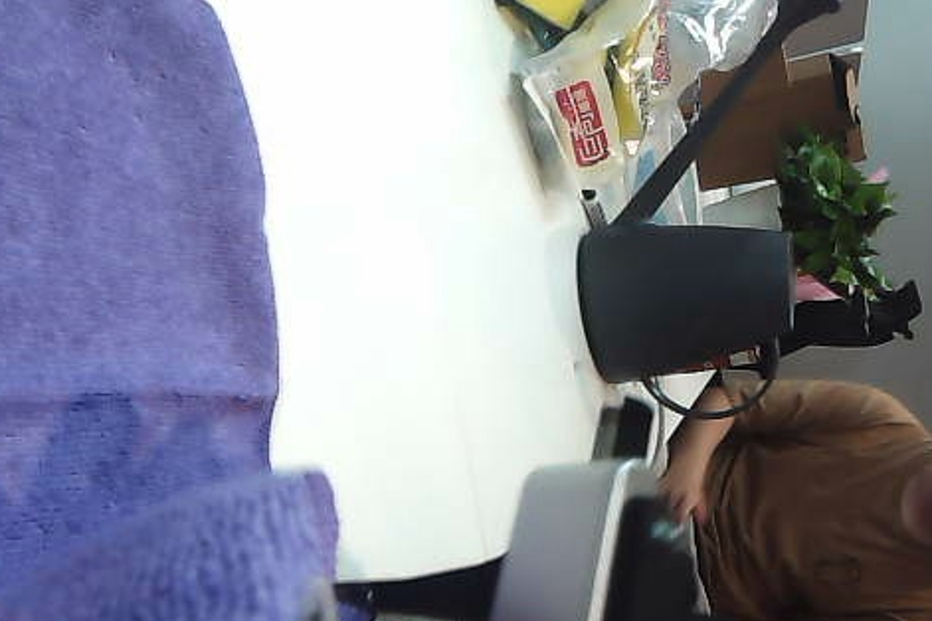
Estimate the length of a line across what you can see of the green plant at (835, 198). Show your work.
Actual size ≈ 20.7 cm
Opposite edges: (828, 284), (839, 150)
Apparent size = √((839 - 828)² + (284 - 150)²) = 134 px
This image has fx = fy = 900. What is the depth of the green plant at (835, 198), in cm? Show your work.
Depth = focal length × actual size / apparent size = 900 × 20.7 / 134 = 139.0 cm
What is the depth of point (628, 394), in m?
0.890
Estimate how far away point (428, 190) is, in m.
0.536
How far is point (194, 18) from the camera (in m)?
0.351
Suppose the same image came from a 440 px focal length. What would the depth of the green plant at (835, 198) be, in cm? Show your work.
Depth = focal length × actual size / apparent size = 440 × 20.7 / 134 = 68.0 cm
